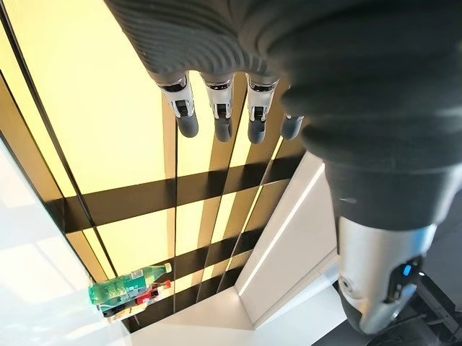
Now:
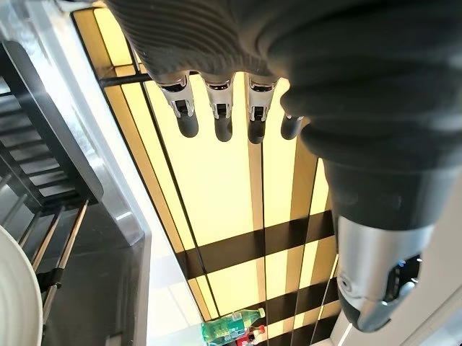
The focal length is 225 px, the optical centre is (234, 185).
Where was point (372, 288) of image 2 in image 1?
on the gripper
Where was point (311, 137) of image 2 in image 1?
on the gripper
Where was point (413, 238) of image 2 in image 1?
on the gripper
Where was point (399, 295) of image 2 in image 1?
on the gripper
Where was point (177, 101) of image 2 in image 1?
on the gripper
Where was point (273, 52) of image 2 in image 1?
on the gripper
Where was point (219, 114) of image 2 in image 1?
on the gripper
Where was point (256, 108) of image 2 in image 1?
on the gripper
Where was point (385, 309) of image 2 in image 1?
on the gripper
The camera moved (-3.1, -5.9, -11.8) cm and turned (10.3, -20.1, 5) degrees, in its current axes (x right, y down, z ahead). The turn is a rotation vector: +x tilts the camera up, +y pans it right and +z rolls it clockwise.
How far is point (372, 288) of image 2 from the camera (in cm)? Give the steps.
Match in image 1: it moves with the camera, so can't triangulate
Depth: about 8.4 cm
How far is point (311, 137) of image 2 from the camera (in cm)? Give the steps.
Match in image 1: it moves with the camera, so can't triangulate
Depth: about 6.8 cm
